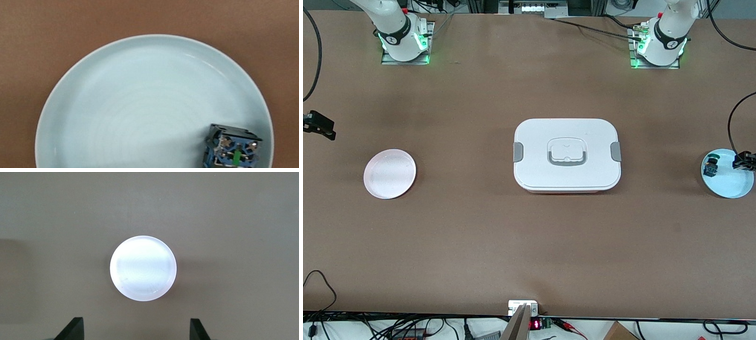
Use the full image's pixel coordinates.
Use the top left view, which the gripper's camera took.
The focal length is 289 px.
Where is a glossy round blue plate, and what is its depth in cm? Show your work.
Location: (132, 118)
Endpoints: (41, 114), (273, 132)
Size in pixels = √((273 - 41)² + (132 - 114)²) = 233 px
True size ≈ 17.7 cm
Depth = focal length · true size / size in pixels = 289 · 17.7 / 233 = 22.0 cm
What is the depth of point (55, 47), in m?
0.22
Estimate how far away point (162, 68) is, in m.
0.23
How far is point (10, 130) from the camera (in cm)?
23.2
